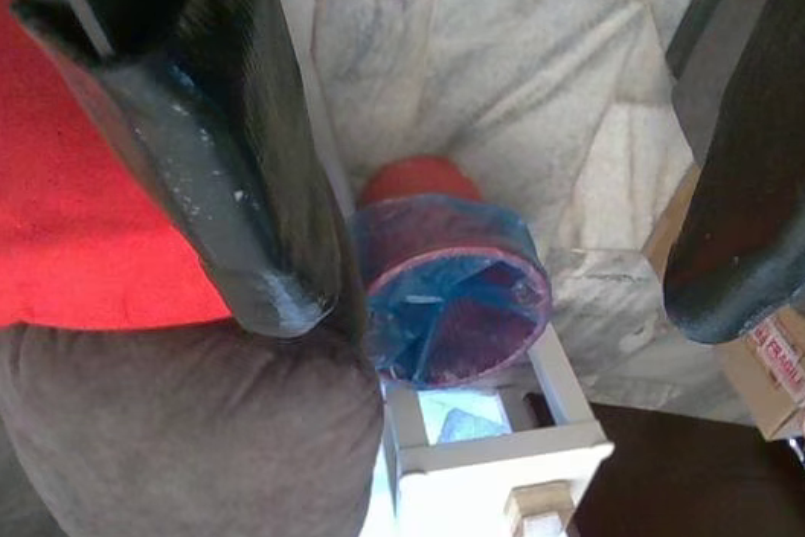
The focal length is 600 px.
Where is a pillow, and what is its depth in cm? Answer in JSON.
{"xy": [202, 455], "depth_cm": 38.7}
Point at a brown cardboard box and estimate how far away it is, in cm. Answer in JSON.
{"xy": [775, 369], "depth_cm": 88.4}
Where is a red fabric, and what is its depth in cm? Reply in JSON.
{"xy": [67, 247], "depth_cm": 31.1}
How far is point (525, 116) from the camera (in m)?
0.90
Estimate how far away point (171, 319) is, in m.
0.36
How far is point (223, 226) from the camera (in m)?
0.06
